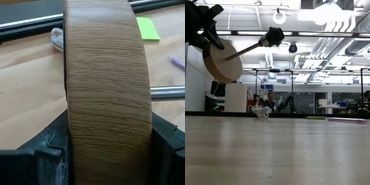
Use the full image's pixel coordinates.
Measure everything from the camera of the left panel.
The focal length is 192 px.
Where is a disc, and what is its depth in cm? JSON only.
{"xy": [106, 85], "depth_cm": 7.8}
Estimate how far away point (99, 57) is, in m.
0.08
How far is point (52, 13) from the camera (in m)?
0.48
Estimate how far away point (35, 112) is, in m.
0.30
